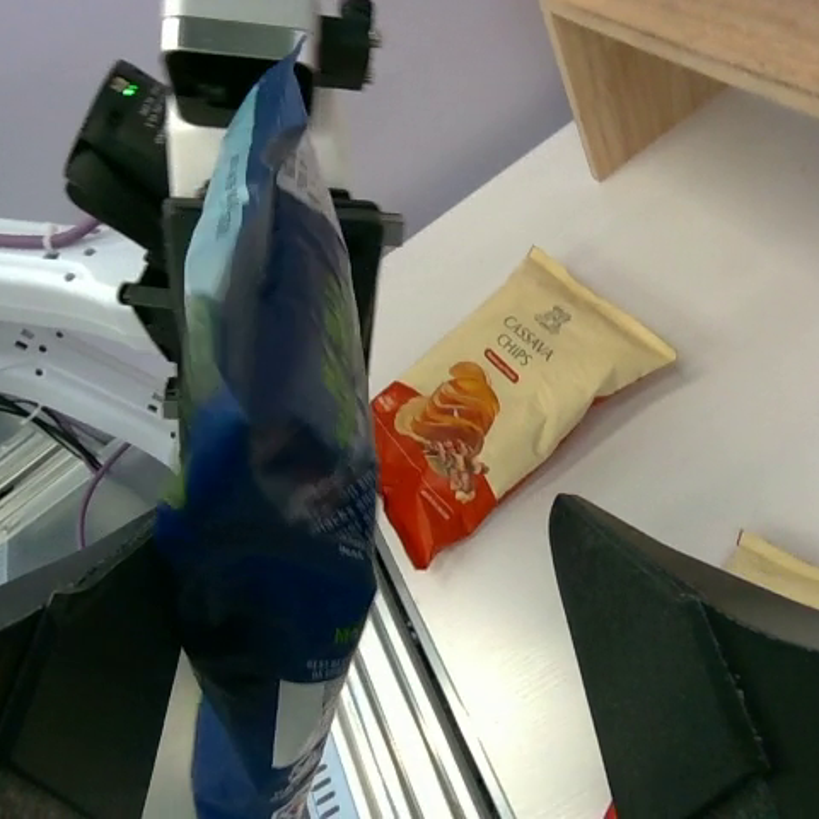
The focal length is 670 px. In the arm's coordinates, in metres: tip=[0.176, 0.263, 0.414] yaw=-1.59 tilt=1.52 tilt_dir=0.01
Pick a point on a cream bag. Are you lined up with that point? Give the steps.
Cream bag: pixel (521, 401)
Where the gripper would land if lowered vertically: (652, 772)
Error right in the picture ≈ -0.034 m
Error up in the picture ≈ 0.282 m
Picture right, in the arm's axes = (cos(yaw), sin(yaw)) = (cos(-1.59), sin(-1.59)) = (-0.019, -1.000)
Picture up, in the arm's axes = (-sin(yaw), cos(yaw)) = (1.000, -0.019)
Move = error right × picture right + error up × picture up = -0.034 × (-0.019, -1.000) + 0.282 × (1.000, -0.019) = (0.283, 0.029) m
Target = tip + move = (0.176, 0.263) + (0.283, 0.029) = (0.459, 0.292) m
Length of the move = √(0.283² + 0.029²) = 0.284 m
Lined up (within 0.02 m)? 0.284 ≥ 0.02, so no
